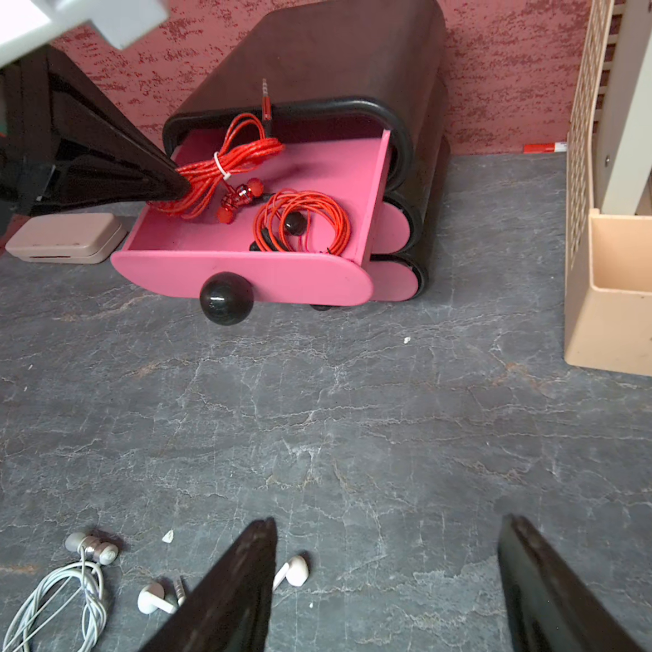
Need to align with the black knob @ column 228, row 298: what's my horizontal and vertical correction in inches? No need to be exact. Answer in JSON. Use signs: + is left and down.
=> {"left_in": 4, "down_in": 0}
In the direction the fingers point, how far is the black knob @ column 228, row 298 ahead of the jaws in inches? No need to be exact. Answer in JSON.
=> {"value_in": 5}
